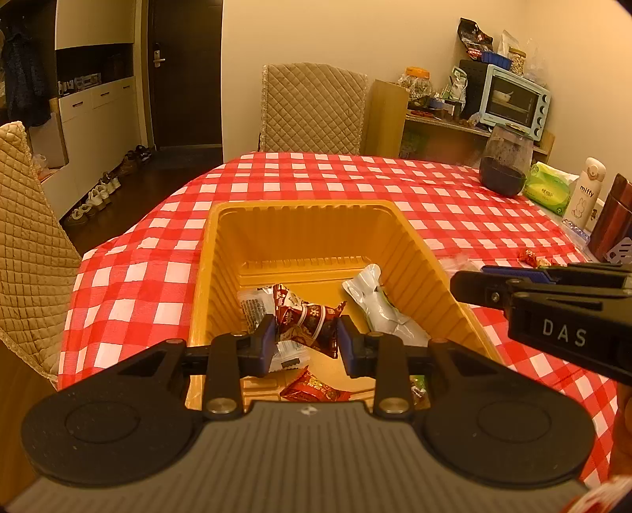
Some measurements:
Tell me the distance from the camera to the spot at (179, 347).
Approx. 8.9 cm
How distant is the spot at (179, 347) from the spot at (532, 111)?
Approx. 169.7 cm
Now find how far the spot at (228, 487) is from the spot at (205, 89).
Approx. 317.6 cm
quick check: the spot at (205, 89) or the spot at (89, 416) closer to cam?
The spot at (89, 416)
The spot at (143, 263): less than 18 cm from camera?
No
